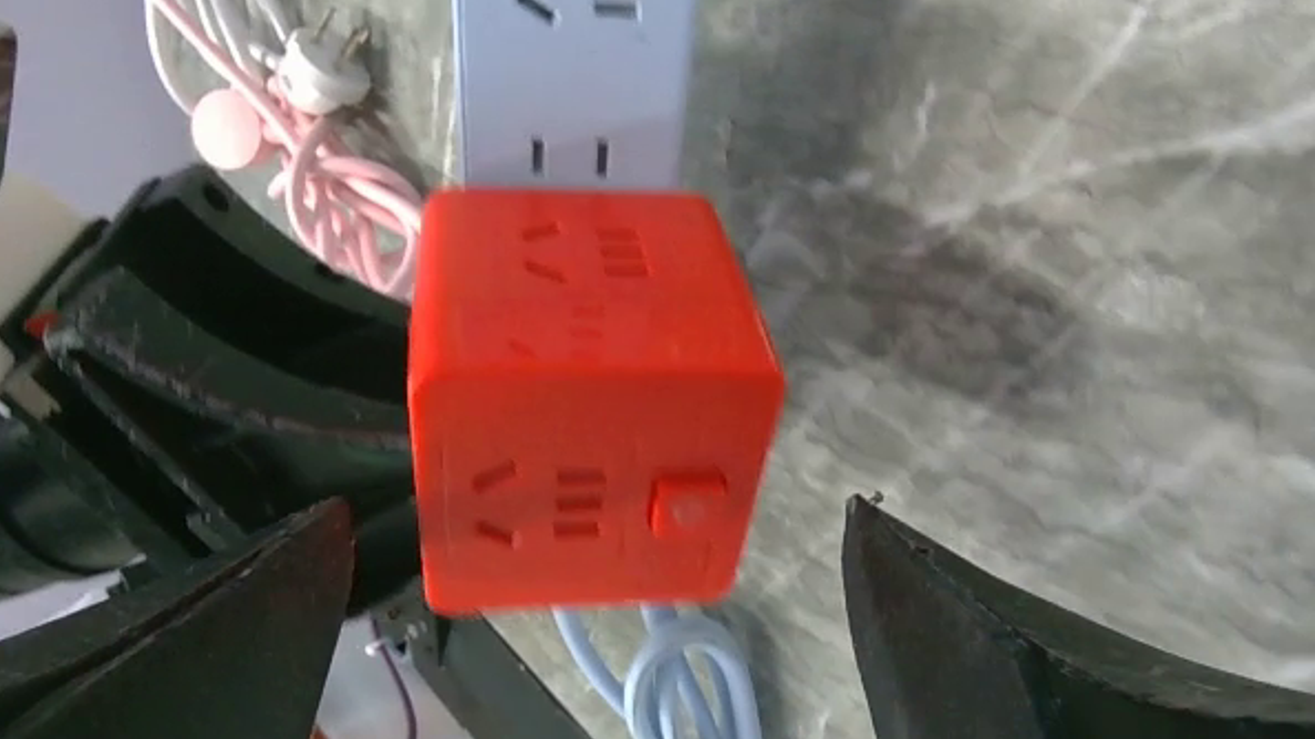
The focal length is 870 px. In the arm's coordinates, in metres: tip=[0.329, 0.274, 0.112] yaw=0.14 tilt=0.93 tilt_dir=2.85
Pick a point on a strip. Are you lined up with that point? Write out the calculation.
Strip: pixel (574, 18)
Going straight down, the gripper lands at: (592, 519)
Offset right in the picture ≈ -0.040 m
Offset up in the picture ≈ 0.073 m
Picture right, in the arm's axes = (cos(yaw), sin(yaw)) = (cos(0.14), sin(0.14)) = (0.990, 0.140)
Picture up, in the arm's axes = (-sin(yaw), cos(yaw)) = (-0.140, 0.990)
Move = offset right * picture right + offset up * picture up = -0.040 * (0.990, 0.140) + 0.073 * (-0.140, 0.990) = (-0.050, 0.067) m
New position = tip + move = (0.329, 0.274) + (-0.050, 0.067) = (0.279, 0.341) m
Length of the move = sqrt((-0.050)^2 + 0.067^2) = 0.084 m
Lined up (within 0.02 m)? 0.084 >= 0.02, so no
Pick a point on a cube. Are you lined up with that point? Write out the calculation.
Cube: pixel (589, 406)
Going straight down, the gripper lands at: (592, 519)
Offset right in the picture ≈ 0.004 m
Offset up in the picture ≈ 0.026 m
Picture right, in the arm's axes = (cos(yaw), sin(yaw)) = (cos(0.14), sin(0.14)) = (0.990, 0.140)
Picture up, in the arm's axes = (-sin(yaw), cos(yaw)) = (-0.140, 0.990)
Move = offset right * picture right + offset up * picture up = 0.004 * (0.990, 0.140) + 0.026 * (-0.140, 0.990) = (0.000, 0.026) m
New position = tip + move = (0.329, 0.274) + (0.000, 0.026) = (0.329, 0.300) m
Length of the move = sqrt(0.000^2 + 0.026^2) = 0.026 m
Lined up (within 0.02 m)? 0.026 >= 0.02, so no
